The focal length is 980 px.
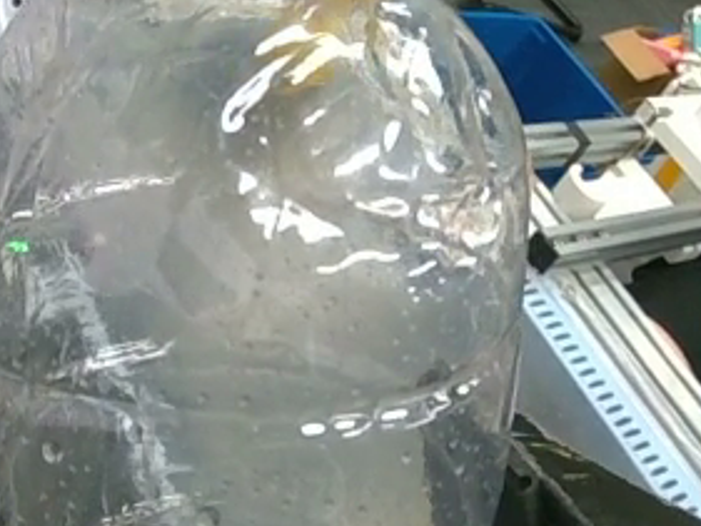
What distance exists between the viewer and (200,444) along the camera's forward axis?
7.6 cm

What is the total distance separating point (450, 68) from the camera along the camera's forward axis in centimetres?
8.7

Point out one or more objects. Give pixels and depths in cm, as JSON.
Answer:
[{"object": "bottle", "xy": [235, 357], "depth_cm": 7.4}]

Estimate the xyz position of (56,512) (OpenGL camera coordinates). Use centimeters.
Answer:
(-2.4, -2.1, -7.8)

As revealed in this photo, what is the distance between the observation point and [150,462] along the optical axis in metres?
0.076

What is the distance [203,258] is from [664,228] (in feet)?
2.943

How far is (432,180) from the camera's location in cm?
8.1

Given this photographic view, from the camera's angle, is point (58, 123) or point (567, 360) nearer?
point (58, 123)

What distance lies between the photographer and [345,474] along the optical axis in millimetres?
80

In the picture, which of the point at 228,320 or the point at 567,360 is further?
the point at 567,360

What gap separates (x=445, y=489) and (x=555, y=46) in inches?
74.38

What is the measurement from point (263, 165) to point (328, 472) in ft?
0.083

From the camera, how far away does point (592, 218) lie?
0.890 m

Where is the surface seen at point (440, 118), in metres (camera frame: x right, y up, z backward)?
(0.007, 0.012, -0.083)

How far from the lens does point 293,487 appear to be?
7.8 cm

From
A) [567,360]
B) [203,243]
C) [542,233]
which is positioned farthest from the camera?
[542,233]

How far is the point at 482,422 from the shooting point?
88mm
